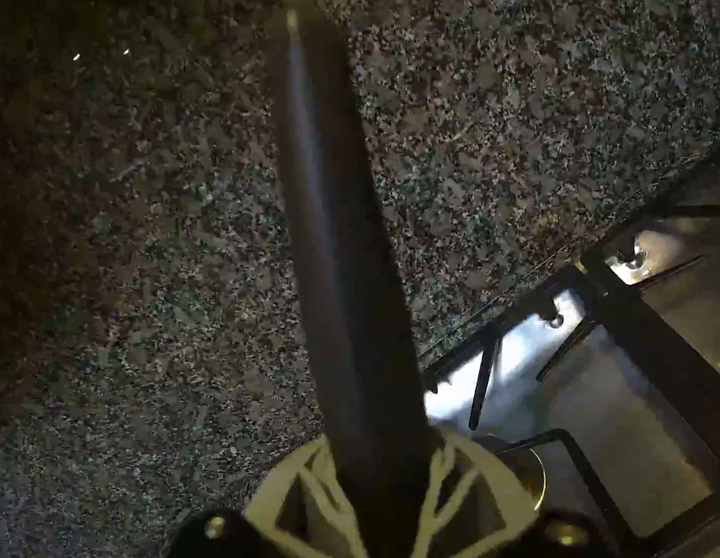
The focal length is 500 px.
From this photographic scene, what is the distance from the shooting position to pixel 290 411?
534mm

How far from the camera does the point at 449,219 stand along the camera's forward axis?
45.4 centimetres

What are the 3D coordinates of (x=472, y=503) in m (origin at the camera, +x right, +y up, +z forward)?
(0.021, -0.043, 0.090)

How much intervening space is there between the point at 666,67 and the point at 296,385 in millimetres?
476

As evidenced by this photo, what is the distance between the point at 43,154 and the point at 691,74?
1.894 ft

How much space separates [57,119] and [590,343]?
17.79 inches

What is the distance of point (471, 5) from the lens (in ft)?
1.235

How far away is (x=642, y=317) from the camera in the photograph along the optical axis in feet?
1.052

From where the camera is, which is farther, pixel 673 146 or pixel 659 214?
pixel 673 146

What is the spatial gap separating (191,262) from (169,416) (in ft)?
0.613

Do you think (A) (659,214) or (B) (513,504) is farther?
(A) (659,214)

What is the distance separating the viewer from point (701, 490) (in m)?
0.226

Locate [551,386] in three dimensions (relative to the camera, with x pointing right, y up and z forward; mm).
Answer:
(140, -79, 349)

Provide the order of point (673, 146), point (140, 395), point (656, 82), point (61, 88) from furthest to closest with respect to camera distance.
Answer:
point (140, 395) → point (673, 146) → point (656, 82) → point (61, 88)

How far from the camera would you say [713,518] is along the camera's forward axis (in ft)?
0.695

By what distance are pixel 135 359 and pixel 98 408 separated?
0.269ft

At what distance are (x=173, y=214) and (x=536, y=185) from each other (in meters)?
0.327

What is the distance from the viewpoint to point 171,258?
44.6cm

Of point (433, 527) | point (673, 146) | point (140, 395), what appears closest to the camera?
point (433, 527)

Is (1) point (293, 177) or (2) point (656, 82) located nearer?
(1) point (293, 177)

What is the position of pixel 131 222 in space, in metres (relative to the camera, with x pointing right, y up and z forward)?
(-0.200, 0.050, 0.428)

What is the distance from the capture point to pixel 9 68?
362mm

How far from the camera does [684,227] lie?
352 millimetres
